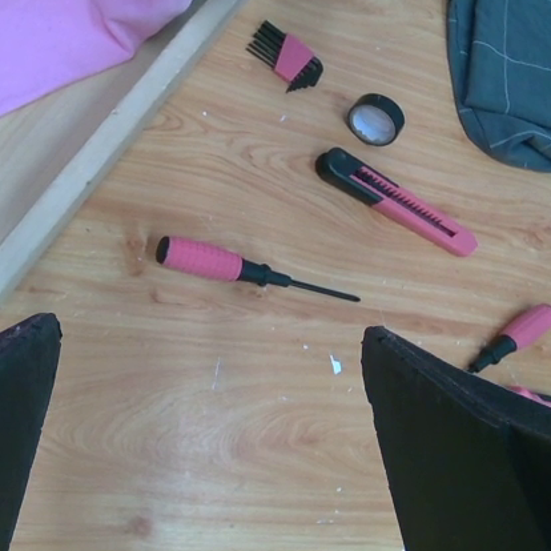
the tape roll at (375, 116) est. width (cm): 4
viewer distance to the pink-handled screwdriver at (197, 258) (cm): 34
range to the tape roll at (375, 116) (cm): 40
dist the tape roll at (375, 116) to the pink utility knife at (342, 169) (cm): 5
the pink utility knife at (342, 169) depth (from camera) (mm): 392
